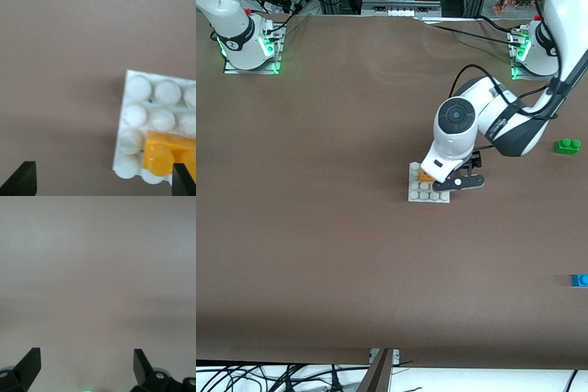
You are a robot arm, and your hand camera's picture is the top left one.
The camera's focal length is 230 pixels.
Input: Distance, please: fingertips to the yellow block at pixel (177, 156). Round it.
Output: 9 cm.
